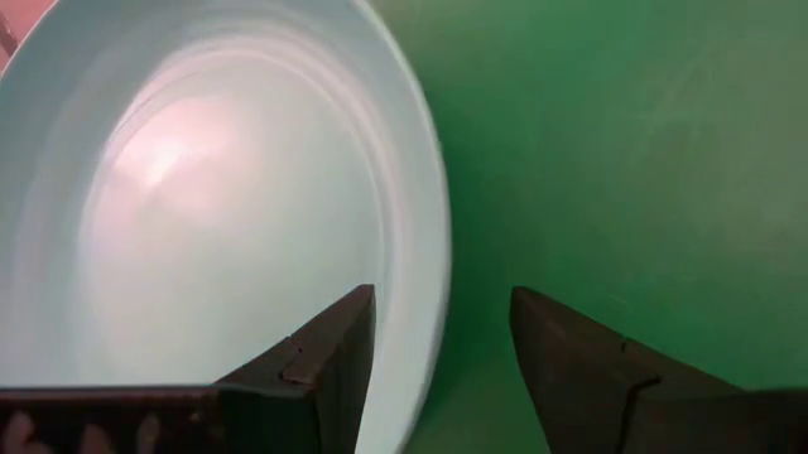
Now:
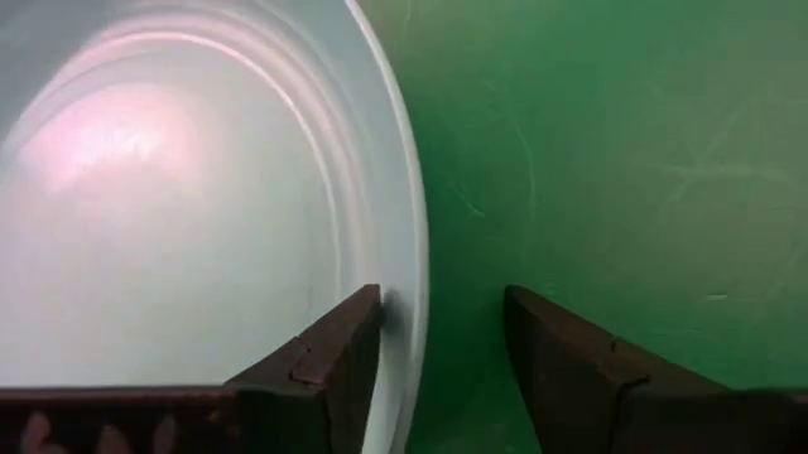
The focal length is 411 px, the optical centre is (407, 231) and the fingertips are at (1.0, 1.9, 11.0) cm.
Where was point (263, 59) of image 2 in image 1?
[307, 67]
